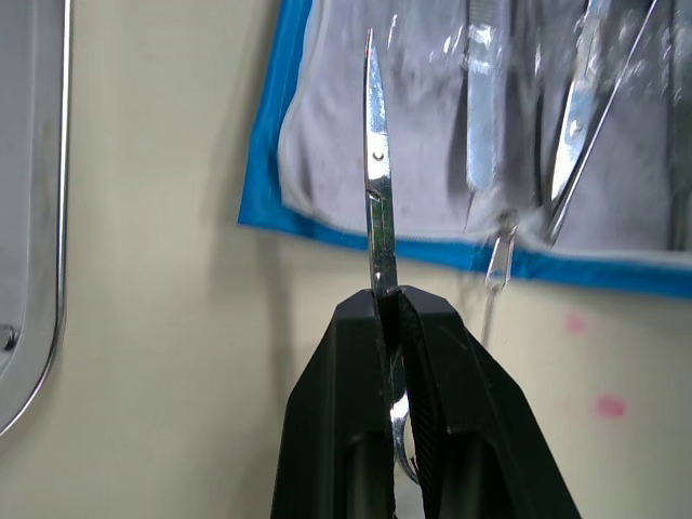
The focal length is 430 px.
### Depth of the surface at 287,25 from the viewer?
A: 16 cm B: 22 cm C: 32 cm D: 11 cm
A

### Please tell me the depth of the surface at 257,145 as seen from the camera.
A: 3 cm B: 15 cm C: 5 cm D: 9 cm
B

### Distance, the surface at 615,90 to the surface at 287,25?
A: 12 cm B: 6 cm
A

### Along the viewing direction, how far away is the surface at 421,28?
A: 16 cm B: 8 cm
A

